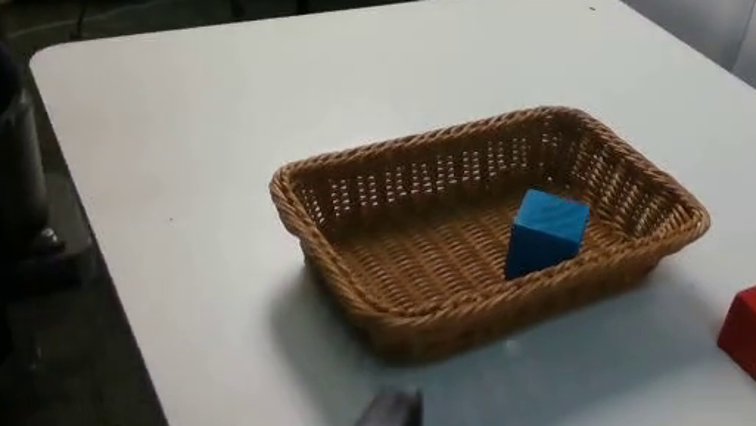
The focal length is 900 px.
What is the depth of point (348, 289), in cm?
55.9
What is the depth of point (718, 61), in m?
1.13
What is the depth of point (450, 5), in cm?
110.2
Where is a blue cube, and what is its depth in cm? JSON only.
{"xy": [547, 232], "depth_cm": 63.7}
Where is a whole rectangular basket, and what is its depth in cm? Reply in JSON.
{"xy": [488, 226], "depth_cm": 73.1}
